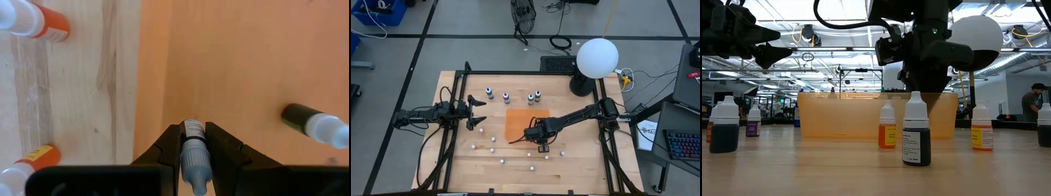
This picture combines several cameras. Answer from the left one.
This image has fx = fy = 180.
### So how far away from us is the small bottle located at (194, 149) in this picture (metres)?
0.082 m

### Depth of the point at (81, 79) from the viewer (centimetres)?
12.4 cm

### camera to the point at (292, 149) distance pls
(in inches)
5.7 in

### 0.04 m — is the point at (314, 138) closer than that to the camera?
No

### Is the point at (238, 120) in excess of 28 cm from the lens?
No

